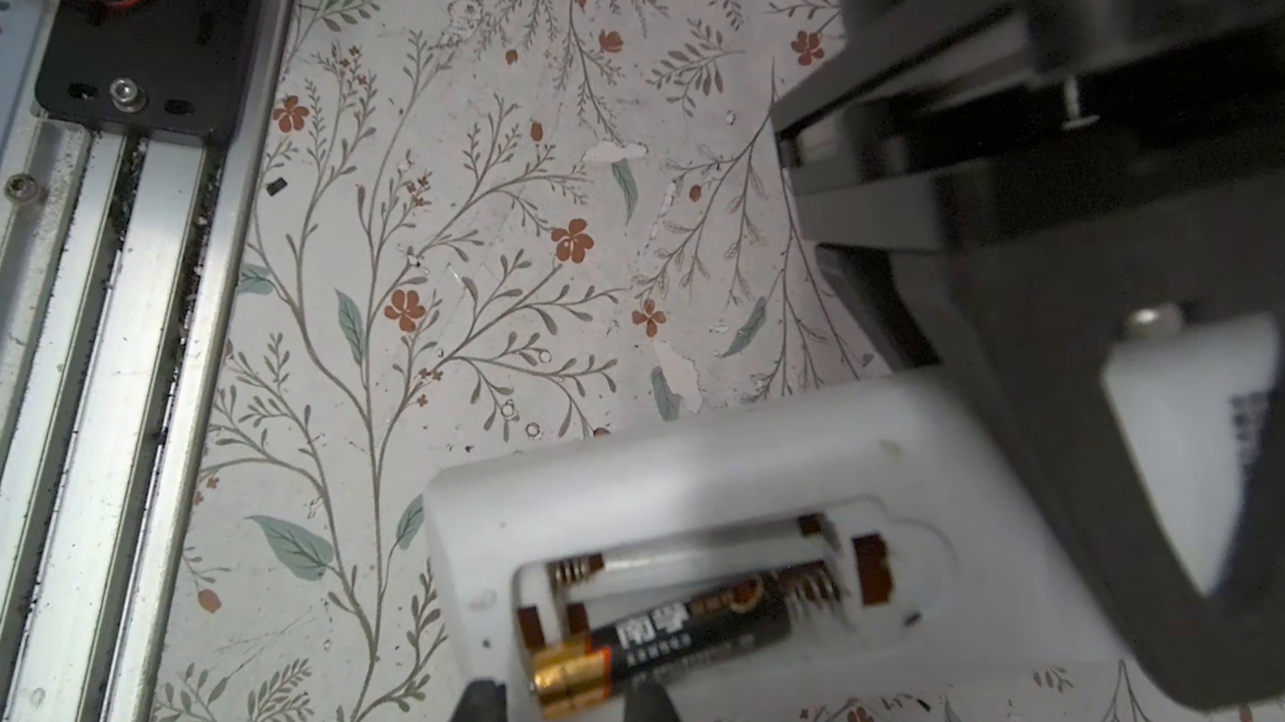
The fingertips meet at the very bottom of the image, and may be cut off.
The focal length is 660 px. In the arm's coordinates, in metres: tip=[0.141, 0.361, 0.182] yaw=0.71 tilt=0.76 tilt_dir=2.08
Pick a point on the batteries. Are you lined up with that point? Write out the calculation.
Batteries: at (692, 630)
Going straight down, the gripper lands at: (548, 705)
Error right in the picture ≈ 0.023 m
Error up in the picture ≈ 0.011 m
Picture right, in the arm's axes = (cos(yaw), sin(yaw)) = (cos(0.71), sin(0.71)) = (0.758, 0.652)
Picture up, in the arm's axes = (-sin(yaw), cos(yaw)) = (-0.652, 0.758)
Move = error right · picture right + error up · picture up = 0.023 · (0.758, 0.652) + 0.011 · (-0.652, 0.758) = (0.010, 0.023) m
Target = tip + move = (0.141, 0.361) + (0.010, 0.023) = (0.151, 0.384) m
Distance to move = √(0.010² + 0.023²) = 0.025 m
Lined up (within 0.02 m)? 0.025 ≥ 0.02, so no
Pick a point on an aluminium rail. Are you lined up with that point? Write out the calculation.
Aluminium rail: at (119, 384)
Going straight down, the gripper lands at: (548, 705)
Error right in the picture ≈ -0.134 m
Error up in the picture ≈ 0.076 m
Picture right, in the arm's axes = (cos(yaw), sin(yaw)) = (cos(0.71), sin(0.71)) = (0.758, 0.652)
Picture up, in the arm's axes = (-sin(yaw), cos(yaw)) = (-0.652, 0.758)
Move = error right · picture right + error up · picture up = -0.134 · (0.758, 0.652) + 0.076 · (-0.652, 0.758) = (-0.151, -0.030) m
Target = tip + move = (0.141, 0.361) + (-0.151, -0.030) = (-0.010, 0.331) m
Distance to move = √((-0.151)² + (-0.030)²) = 0.154 m
Lined up (within 0.02 m)? 0.154 ≥ 0.02, so no
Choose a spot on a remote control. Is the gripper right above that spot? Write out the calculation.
Remote control: at (701, 466)
Going straight down, the gripper lands at: (548, 705)
Error right in the picture ≈ 0.022 m
Error up in the picture ≈ 0.034 m
Picture right, in the arm's axes = (cos(yaw), sin(yaw)) = (cos(0.71), sin(0.71)) = (0.758, 0.652)
Picture up, in the arm's axes = (-sin(yaw), cos(yaw)) = (-0.652, 0.758)
Move = error right · picture right + error up · picture up = 0.022 · (0.758, 0.652) + 0.034 · (-0.652, 0.758) = (-0.005, 0.040) m
Target = tip + move = (0.141, 0.361) + (-0.005, 0.040) = (0.136, 0.401) m
Distance to move = √((-0.005)² + 0.040²) = 0.040 m
Lined up (within 0.02 m)? 0.040 ≥ 0.02, so no
